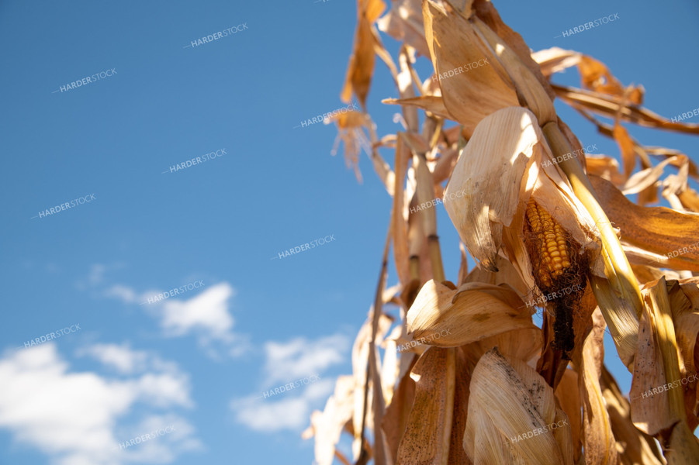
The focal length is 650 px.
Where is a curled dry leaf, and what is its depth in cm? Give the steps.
Pixel: (514, 183)
Edges: (493, 115), (533, 285)
Size in pixels = √((533 − 493)² + (285 − 115)²) = 175 px
True size ≈ 17.0 cm
Depth = focal length × true size ÷ size in pixels = 650 × 17.0 ÷ 175 = 63.1 cm
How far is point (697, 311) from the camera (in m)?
0.622
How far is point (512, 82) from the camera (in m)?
0.743
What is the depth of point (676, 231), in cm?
72.0
